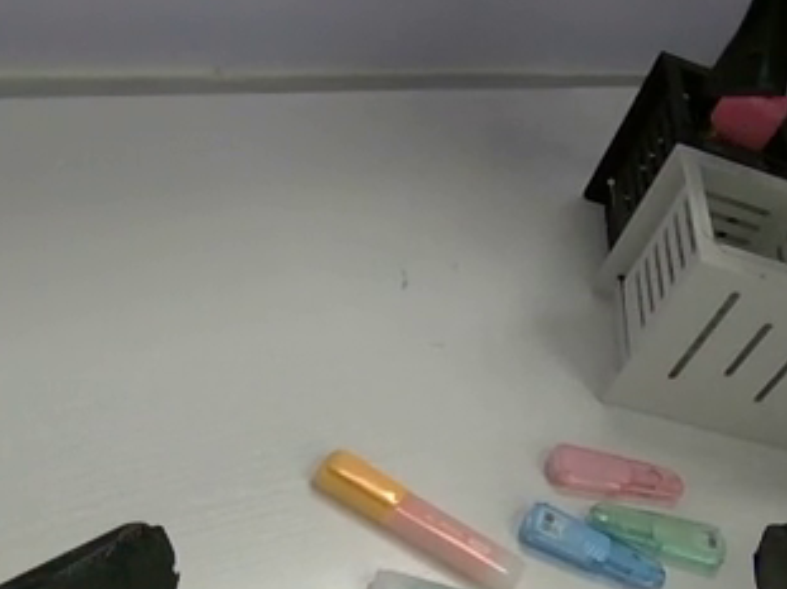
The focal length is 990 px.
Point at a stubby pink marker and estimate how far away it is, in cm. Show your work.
Position in the image: (580, 471)
Edge pixels: (545, 463), (681, 493)
Apparent size = √((681 - 545)² + (493 - 463)²) = 139 px
True size ≈ 8.7 cm
Distance from the camera = focal length × true size / apparent size = 990 × 8.7 / 139 = 62.0 cm
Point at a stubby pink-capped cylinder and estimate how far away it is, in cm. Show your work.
Position in the image: (345, 476)
Edge pixels: (321, 463), (514, 580)
Apparent size = √((514 - 321)² + (580 - 463)²) = 226 px
True size ≈ 11.6 cm
Distance from the camera = focal length × true size / apparent size = 990 × 11.6 / 226 = 50.8 cm
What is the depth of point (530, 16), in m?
0.83
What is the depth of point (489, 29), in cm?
82.2
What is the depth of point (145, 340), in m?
0.53
